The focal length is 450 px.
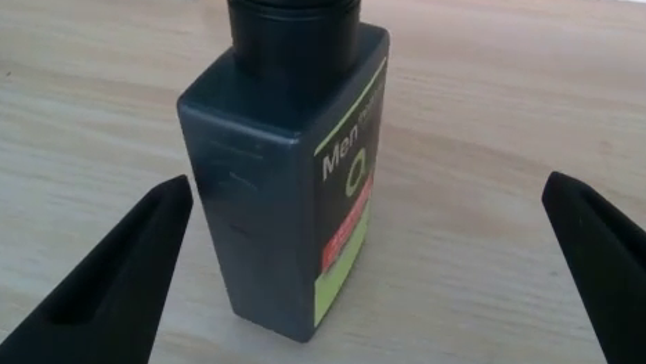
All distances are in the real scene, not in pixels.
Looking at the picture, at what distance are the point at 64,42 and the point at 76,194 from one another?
0.478ft

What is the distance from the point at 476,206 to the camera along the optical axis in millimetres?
215

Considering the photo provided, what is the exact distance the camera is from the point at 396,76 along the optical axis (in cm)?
28.7

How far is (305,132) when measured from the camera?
96 millimetres

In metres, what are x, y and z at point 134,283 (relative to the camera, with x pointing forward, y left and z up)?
(0.086, 0.035, -0.019)

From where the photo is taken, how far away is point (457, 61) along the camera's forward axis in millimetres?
299

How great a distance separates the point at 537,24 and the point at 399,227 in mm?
221

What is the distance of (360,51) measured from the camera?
0.378ft

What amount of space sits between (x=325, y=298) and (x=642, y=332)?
0.315ft

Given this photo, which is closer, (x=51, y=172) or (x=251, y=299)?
(x=251, y=299)

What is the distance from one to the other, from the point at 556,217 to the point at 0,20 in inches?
14.96

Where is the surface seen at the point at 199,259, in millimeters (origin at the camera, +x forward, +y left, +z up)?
(194, 52, -33)

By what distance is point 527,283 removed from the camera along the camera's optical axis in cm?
18.7

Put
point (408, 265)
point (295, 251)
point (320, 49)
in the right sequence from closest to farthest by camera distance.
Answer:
point (320, 49) < point (295, 251) < point (408, 265)

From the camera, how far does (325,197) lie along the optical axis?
0.12m

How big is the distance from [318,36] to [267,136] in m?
0.02

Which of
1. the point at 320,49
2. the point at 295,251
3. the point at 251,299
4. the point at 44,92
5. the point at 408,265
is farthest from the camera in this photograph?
the point at 44,92

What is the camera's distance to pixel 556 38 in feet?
1.04

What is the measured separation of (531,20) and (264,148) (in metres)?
0.31

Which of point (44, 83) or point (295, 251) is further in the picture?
point (44, 83)

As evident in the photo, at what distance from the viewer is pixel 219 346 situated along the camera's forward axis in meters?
0.17

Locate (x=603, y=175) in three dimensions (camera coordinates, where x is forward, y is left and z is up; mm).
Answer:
(230, -146, 4)

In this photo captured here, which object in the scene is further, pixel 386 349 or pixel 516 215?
pixel 516 215
